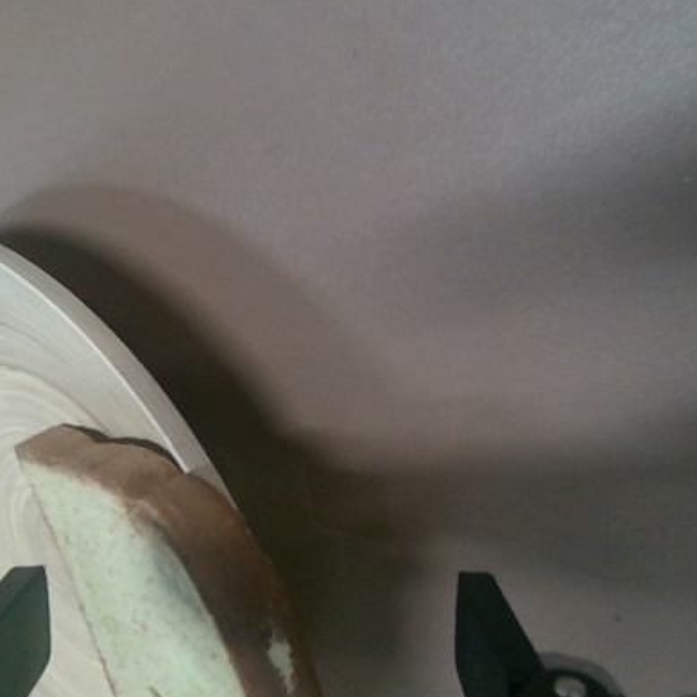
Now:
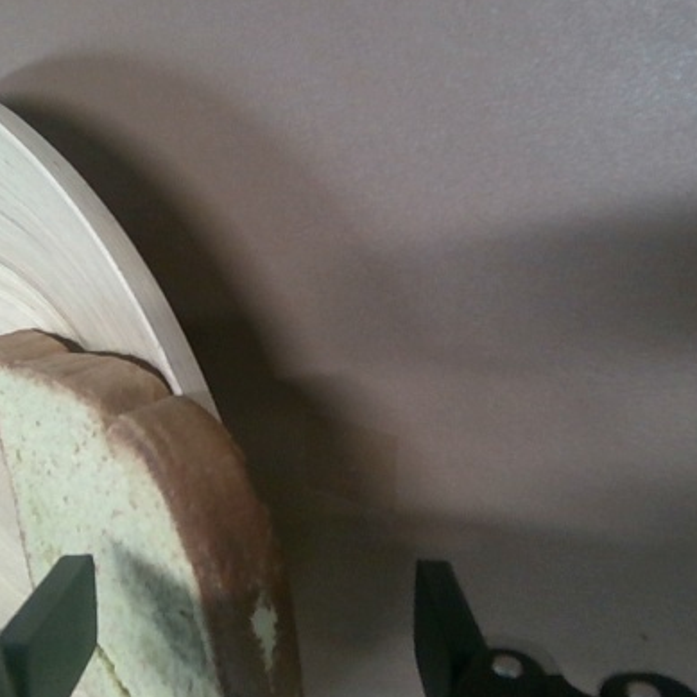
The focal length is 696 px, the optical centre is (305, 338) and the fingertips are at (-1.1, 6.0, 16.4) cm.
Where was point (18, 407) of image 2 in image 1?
[59, 497]
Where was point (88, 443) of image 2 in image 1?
[118, 524]
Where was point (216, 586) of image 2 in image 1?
[234, 630]
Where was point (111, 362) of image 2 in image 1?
[129, 451]
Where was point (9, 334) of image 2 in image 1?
[43, 432]
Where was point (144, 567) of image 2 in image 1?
[178, 622]
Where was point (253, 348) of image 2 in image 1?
[250, 414]
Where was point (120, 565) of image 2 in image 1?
[162, 623]
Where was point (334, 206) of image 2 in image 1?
[295, 287]
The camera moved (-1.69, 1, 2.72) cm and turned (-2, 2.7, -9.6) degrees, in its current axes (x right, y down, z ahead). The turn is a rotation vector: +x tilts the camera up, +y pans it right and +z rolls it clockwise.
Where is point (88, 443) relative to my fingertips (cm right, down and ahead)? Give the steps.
In image 1: (118, 524)
Lens distortion: small
With the camera's turn undone = (118, 524) rotated by (2, -2.7, 9.6) degrees = (57, 464)
Shift in x = 57 - 88 = -31 px
Pixels from centre = 57 - 305 = -248 px
Depth = (focal length × move right - pixels from centre × move ahead) / shift = (696 × (-1.69) - (-248) × 2.72) / (-31) = (-1176.24 - (-674.56)) / (-31) = -501.68 / (-31) = 16.2 cm
Right of the camera = (x - centre x) × depth / focal length = (88 - 305) × 16.2 / 696 = -5.1 cm
Down from the camera = (y - centre y) × depth / focal length = (443 - 338) × 16.2 / 696 = 2.4 cm
From the fingertips = (right, down, depth) - fingertips = (-5.1, 2.4, 16.2) - (-1.1, 6.0, 16.4) = (-4.0, -3.6, -0.2) cm
Is that point where the fingertips would close? no
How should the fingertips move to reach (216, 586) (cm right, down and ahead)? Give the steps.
In image 1: (234, 630)
Lens distortion: small
With the camera's turn undone = (234, 630) rotated by (2, -2.7, 9.6) degrees = (156, 586)
Shift in x = 156 - 216 = -60 px
Pixels from centre = 156 - 305 = -149 px
Depth = (focal length × move right - pixels from centre × move ahead) / shift = (696 × (-1.69) - (-149) × 2.72) / (-60) = (-1176.24 - (-405.28)) / (-60) = -770.96 / (-60) = 12.8 cm
Right of the camera = (x - centre x) × depth / focal length = (216 - 305) × 12.8 / 696 = -1.6 cm
Down from the camera = (y - centre y) × depth / focal length = (586 - 338) × 12.8 / 696 = 4.6 cm
From the fingertips = (right, down, depth) - fingertips = (-1.6, 4.6, 12.8) - (-1.1, 6.0, 16.4) = (-0.5, -1.4, -3.6) cm
Is that point where the fingertips would close? maybe
